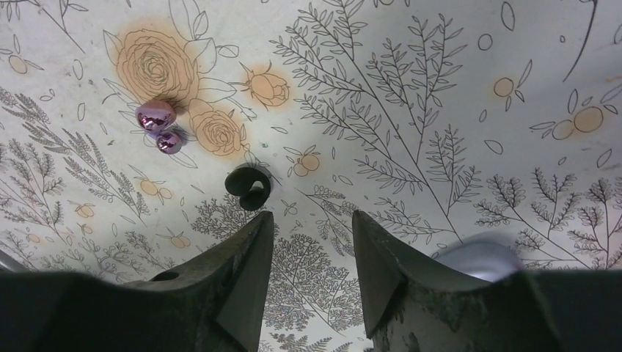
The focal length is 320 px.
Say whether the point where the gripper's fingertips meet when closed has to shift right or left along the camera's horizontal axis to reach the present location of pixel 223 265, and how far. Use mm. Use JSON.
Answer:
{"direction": "left", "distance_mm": 23}

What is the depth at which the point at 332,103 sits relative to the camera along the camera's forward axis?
0.502 ft

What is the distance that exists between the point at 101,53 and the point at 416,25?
149 mm

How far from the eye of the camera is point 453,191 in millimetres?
172

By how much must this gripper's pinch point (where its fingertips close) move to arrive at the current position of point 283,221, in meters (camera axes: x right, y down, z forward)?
(-0.018, 0.008, 0.051)

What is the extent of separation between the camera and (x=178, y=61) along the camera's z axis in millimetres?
151

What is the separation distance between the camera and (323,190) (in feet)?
0.60

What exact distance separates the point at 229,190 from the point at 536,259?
0.614 feet

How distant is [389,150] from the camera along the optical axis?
16.3 cm

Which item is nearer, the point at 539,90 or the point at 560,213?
the point at 539,90

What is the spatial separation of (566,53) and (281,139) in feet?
0.43

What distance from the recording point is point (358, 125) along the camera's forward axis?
0.517 feet

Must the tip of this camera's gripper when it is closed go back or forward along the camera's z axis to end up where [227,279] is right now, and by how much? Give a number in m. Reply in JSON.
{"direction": "back", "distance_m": 0.076}

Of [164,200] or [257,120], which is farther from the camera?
[164,200]

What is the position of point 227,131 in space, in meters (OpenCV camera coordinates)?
(-0.046, -0.026, 0.170)

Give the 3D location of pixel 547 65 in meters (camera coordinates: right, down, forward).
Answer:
(0.098, -0.048, 0.132)

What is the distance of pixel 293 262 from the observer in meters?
0.22

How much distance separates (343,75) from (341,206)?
7.7 centimetres

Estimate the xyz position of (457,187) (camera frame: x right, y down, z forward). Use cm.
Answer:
(7.7, 0.4, 17.0)

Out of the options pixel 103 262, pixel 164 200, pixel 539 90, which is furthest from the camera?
pixel 103 262

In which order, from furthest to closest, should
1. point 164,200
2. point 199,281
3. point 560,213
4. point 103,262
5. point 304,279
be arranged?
point 103,262, point 304,279, point 164,200, point 560,213, point 199,281

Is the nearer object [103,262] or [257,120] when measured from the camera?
[257,120]

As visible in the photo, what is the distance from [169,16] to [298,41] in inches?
2.34

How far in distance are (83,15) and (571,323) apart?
7.74 inches

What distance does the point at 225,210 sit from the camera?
202mm

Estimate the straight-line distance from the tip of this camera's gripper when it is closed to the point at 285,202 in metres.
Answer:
0.05

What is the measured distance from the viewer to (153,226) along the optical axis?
0.22 meters
